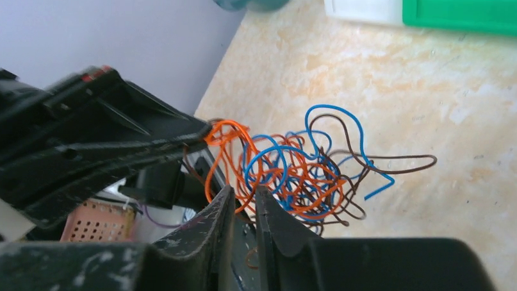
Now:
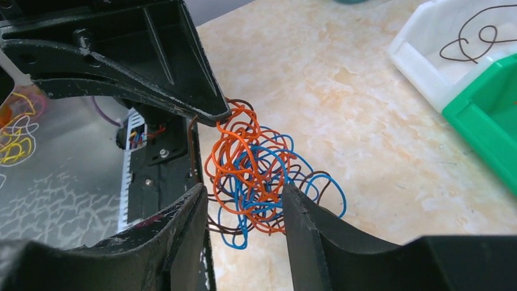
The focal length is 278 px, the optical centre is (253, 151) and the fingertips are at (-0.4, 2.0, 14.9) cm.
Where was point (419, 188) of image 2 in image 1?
[438, 105]
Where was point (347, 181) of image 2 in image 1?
[367, 148]
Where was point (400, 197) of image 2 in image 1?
[426, 127]
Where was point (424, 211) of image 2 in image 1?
[458, 125]
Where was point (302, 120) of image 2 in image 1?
[301, 123]
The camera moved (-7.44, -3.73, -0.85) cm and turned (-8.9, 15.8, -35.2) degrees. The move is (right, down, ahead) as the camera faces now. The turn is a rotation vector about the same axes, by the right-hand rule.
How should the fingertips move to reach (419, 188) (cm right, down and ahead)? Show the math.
Match in image 1: (438, 105)
Lens distortion: small
With the camera's turn undone = (438, 105) rotated by (8.9, -15.8, 35.2) degrees = (353, 152)
Disparity in x = 353 − 419 = -66 px
Pixels from centre = 353 − 253 = 100 px
Depth = (focal length × move right − pixels from centre × move ahead) ÷ disparity = (278 × (-7.44) − 100 × (-0.85)) ÷ (-66) = (-2068.32 − (-85)) ÷ (-66) = -1983.32 ÷ (-66) = 30.1 cm
Right of the camera ≈ 18.2 cm
Down from the camera ≈ 4.0 cm
Offset = (right, down, depth) − fingertips = (18.2, 4.0, 30.1) − (-0.4, 2.0, 14.9) = (18.6, 2.0, 15.2) cm
Between the fingers? no
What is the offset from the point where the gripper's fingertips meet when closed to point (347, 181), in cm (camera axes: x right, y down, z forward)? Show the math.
Match in image 1: (367, 148)
Lens distortion: small
With the camera's turn undone = (367, 148) rotated by (8.9, -15.8, 35.2) degrees = (284, 149)
Disparity in x = 284 − 347 = -63 px
Pixels from centre = 284 − 253 = 31 px
Depth = (focal length × move right − pixels from centre × move ahead) ÷ disparity = (278 × (-7.44) − 31 × (-0.85)) ÷ (-63) = (-2068.32 − (-26.35)) ÷ (-63) = -2041.97 ÷ (-63) = 32.4 cm
Right of the camera = (x − centre x) × depth ÷ focal length = (347 − 253) × 32.4 ÷ 278 = 11.0 cm
Down from the camera = (y − centre y) × depth ÷ focal length = (181 − 151) × 32.4 ÷ 278 = 3.5 cm
Offset = (right, down, depth) − fingertips = (11.0, 3.5, 32.4) − (-0.4, 2.0, 14.9) = (11.4, 1.5, 17.5) cm
Between the fingers? no
